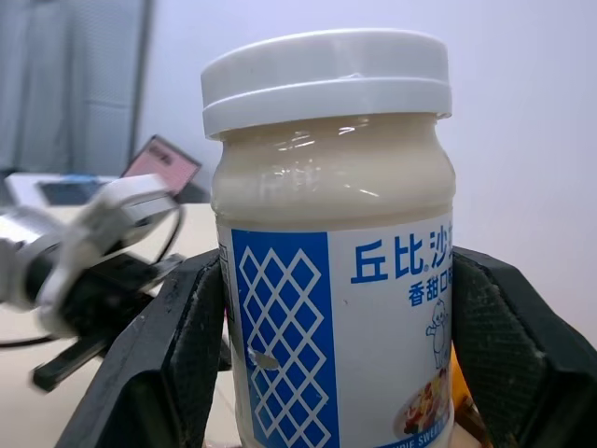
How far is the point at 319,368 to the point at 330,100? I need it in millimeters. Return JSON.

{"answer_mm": 50}

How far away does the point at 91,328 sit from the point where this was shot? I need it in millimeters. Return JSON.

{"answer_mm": 212}

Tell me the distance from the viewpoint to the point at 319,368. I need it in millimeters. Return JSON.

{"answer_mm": 72}

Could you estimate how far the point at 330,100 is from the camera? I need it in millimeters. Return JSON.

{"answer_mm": 63}

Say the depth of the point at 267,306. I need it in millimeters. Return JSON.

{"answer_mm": 73}

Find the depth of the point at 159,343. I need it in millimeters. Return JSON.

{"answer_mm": 62}

